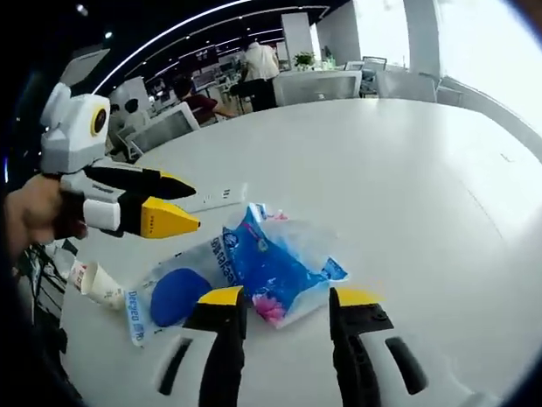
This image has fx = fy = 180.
**Which object lies further away from the lens, the spot at (335, 257) or the spot at (204, 146)? Answer in a sentence.**
Of the two, the spot at (335, 257) and the spot at (204, 146), the farther is the spot at (204, 146).

**Is the spot at (350, 93) less than 160 cm out from the lens?**
Yes

**How far does the camera sit from the spot at (412, 232), in cm? A rough figure will do. Answer in a sentence.**
Seen from the camera, the spot at (412, 232) lies at a depth of 21 cm.

**Distance between the spot at (386, 97) and the spot at (335, 257) please
Give it in cm. A rough figure will do. Answer in a sentence.**
A straight line from the spot at (386, 97) to the spot at (335, 257) would be 102 cm long.

**What's the z-distance of the spot at (241, 236) from the camera, in cm? A rough figure will do. Answer in a sentence.**
The distance from the camera to the spot at (241, 236) is 22 cm.

**Is the spot at (217, 332) out past 5 cm from the camera?**
Yes

**Distance from the spot at (217, 332) to the spot at (204, 146), in cm? A rough figure will do. Answer in a sentence.**
From the spot at (204, 146) to the spot at (217, 332) it is 67 cm.

